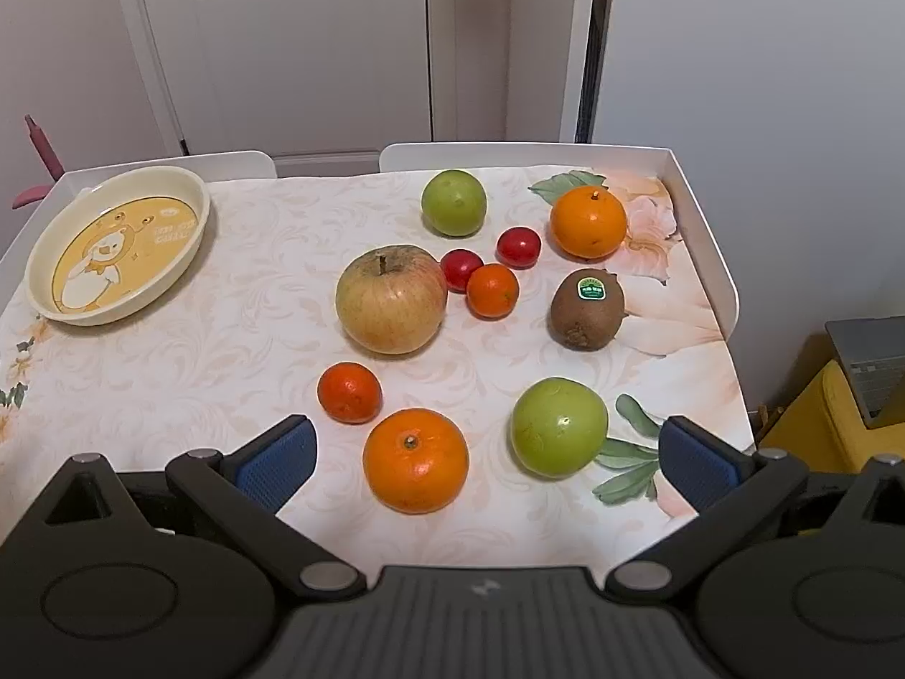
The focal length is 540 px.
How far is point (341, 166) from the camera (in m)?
1.49
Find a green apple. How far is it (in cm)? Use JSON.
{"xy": [557, 428], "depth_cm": 27.7}
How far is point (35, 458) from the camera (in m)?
0.28
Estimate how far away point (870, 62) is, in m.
0.46
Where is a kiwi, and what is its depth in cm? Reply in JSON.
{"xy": [585, 311], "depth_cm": 34.4}
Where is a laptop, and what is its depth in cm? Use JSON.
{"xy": [889, 362], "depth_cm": 72.1}
